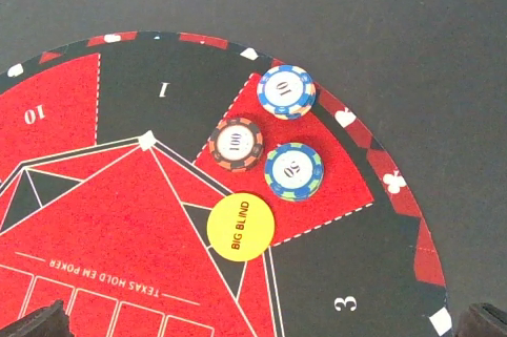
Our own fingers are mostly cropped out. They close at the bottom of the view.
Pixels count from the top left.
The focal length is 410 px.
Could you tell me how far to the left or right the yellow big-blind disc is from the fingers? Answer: Left 0.014 m.
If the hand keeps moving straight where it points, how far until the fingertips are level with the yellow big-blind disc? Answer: 0.179 m.
